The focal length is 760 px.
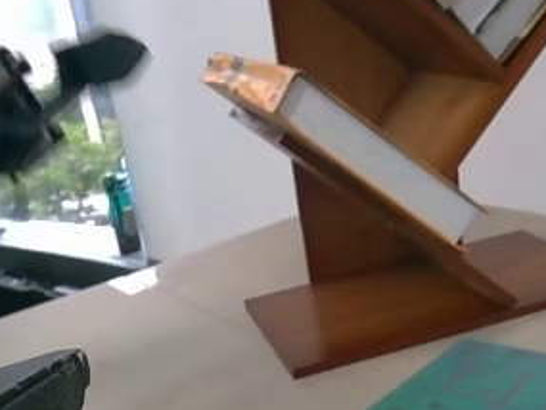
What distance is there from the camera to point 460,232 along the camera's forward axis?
19.16 inches

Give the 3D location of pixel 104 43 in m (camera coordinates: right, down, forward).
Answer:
(-0.094, -0.090, 0.437)

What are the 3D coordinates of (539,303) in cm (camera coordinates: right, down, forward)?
(21.3, 7.9, 58.9)

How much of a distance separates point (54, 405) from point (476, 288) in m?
0.553

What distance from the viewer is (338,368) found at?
0.553 metres

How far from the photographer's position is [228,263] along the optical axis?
85.0cm

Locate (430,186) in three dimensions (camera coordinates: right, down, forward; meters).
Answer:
(0.099, -0.010, 0.476)

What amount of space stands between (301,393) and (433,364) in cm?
10.0

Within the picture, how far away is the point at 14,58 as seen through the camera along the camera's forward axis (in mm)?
419

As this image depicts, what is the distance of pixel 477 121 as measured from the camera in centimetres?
56.4

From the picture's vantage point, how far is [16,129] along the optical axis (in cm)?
40.2

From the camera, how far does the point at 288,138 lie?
1.577ft

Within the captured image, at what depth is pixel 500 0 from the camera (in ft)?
1.802

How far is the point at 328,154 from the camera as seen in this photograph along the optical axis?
460 millimetres

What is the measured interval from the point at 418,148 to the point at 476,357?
0.622 feet

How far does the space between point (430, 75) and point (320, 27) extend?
0.104 metres
